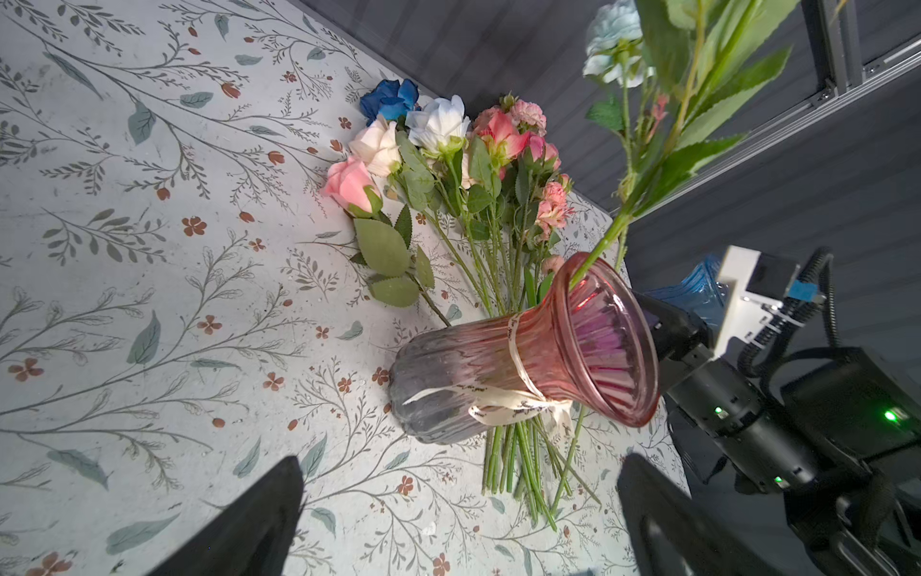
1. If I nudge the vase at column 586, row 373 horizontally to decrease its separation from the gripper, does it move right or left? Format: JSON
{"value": "left"}
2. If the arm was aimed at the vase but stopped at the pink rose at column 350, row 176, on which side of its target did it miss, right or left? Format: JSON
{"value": "left"}
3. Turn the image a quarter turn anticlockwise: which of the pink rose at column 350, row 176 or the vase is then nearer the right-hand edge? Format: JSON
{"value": "the vase"}
